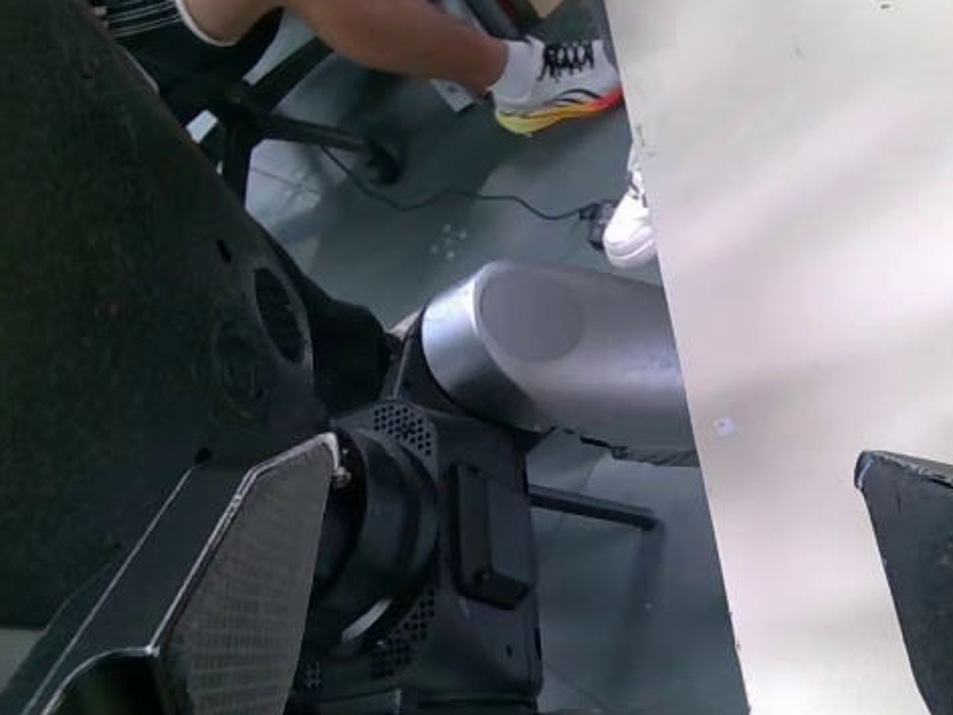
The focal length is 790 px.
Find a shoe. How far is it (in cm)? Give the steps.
Location: (576, 85)
Edge pixels: (541, 44), (564, 119)
Span in pixels = sqrt((564 - 541)^2 + (119 - 44)^2) = 78 px
Real span: about 11.4 cm
Distance = focal length * real span / span in pixels = 790 * 11.4 / 78 = 115.5 cm
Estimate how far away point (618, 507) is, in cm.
93.5
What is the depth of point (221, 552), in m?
0.070
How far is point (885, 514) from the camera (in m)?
0.100
